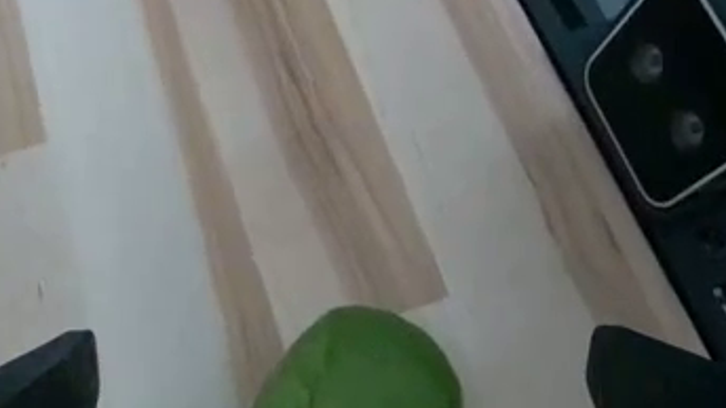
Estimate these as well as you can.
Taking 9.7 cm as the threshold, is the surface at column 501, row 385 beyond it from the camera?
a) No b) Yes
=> b) Yes
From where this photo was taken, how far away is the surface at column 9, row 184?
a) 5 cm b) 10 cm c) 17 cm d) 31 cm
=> c) 17 cm
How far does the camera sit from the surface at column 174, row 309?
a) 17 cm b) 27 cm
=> a) 17 cm
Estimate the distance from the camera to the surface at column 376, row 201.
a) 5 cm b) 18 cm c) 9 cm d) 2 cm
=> b) 18 cm
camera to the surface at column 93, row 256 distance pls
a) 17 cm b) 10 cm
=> a) 17 cm
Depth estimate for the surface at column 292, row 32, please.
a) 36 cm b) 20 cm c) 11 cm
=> b) 20 cm
